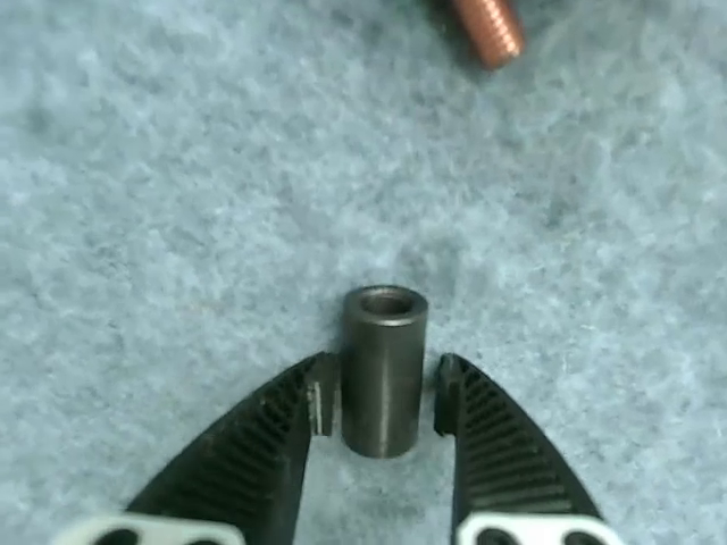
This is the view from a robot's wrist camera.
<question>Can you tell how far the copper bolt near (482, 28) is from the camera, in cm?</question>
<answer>It's roughly 8.8 cm from the lens.</answer>
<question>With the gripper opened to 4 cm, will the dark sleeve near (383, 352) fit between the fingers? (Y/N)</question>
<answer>Y</answer>
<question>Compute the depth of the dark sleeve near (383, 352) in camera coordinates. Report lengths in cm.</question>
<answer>10.1 cm from the camera.</answer>
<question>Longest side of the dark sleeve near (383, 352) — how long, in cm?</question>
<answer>Somewhere around 3.8 cm.</answer>
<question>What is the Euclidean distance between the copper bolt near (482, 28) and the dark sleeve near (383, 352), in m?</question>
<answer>~0.061 m</answer>
